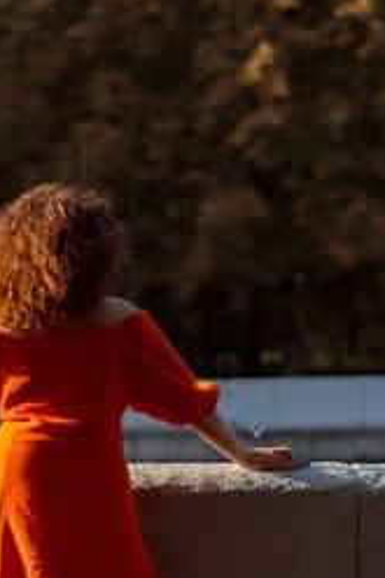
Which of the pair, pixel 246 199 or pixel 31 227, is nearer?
pixel 31 227

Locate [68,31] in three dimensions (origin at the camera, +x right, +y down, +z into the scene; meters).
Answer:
(-2.12, -4.40, 39.42)

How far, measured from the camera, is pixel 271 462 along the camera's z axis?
5917 mm

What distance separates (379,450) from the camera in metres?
35.1

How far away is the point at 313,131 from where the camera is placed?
39390 millimetres

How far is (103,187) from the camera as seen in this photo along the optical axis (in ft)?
128

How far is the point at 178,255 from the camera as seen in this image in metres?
38.9

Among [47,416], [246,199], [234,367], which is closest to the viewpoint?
[47,416]

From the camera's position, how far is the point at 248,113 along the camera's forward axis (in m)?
39.5

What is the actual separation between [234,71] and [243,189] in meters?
2.08

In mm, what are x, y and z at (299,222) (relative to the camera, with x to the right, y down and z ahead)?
(1829, -1133, 39447)

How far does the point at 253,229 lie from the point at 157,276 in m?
1.81

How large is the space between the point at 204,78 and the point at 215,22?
3.26 ft

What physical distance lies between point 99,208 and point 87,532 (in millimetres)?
791

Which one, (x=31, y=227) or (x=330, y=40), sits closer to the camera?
(x=31, y=227)

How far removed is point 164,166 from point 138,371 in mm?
33771

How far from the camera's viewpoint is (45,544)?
5463mm

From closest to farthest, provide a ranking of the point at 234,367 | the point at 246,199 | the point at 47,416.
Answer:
the point at 47,416, the point at 246,199, the point at 234,367

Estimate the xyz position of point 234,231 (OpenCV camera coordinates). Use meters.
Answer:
(0.70, -0.96, 38.67)

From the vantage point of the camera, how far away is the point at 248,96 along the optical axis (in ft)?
130

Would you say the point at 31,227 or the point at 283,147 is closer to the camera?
the point at 31,227

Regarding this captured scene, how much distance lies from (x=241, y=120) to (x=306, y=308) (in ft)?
13.2

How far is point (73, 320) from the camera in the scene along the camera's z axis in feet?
18.1
